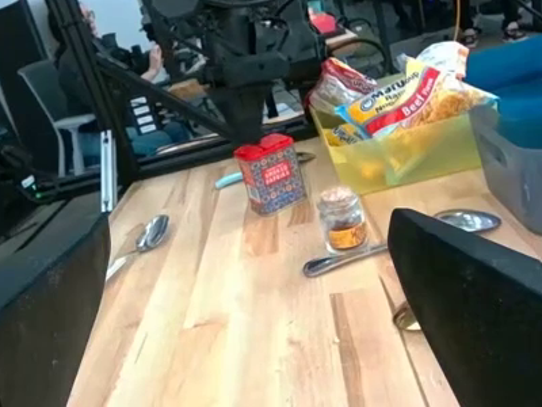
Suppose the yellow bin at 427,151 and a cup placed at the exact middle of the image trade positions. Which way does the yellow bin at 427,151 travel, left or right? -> Left.
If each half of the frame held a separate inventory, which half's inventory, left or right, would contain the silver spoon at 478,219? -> Right.
